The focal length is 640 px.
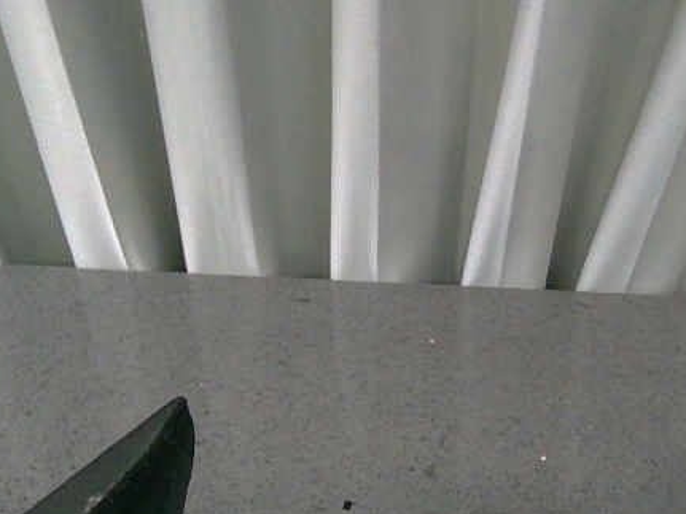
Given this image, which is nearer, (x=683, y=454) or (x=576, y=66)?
(x=683, y=454)

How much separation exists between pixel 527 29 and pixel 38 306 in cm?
51.1

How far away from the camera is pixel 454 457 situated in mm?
444

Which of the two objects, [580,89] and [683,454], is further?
[580,89]

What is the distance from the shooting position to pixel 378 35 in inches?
20.08

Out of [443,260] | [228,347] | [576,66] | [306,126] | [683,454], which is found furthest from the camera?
[443,260]

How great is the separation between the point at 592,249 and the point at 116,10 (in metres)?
0.48

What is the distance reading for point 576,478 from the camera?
42.4 centimetres

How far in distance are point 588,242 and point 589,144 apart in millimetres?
102

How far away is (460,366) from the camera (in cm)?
53.5

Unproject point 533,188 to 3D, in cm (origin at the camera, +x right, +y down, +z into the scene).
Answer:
(17.5, -6.3, 57.4)

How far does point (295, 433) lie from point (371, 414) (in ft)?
0.20

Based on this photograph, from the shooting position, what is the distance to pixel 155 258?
0.69 meters

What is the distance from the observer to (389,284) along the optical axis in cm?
65.6

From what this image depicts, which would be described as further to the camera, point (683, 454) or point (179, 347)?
point (179, 347)

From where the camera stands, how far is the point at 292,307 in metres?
0.62

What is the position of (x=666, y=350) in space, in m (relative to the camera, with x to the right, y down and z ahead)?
(0.291, 0.084, 0.546)

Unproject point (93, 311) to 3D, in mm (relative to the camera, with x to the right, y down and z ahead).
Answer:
(-237, 52, 622)

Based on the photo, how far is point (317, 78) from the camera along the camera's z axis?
57.8 cm

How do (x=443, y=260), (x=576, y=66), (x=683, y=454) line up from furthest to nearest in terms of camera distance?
1. (x=443, y=260)
2. (x=576, y=66)
3. (x=683, y=454)

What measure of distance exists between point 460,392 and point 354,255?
19.6 centimetres

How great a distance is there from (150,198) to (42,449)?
0.27m

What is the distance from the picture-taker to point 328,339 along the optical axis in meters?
0.57
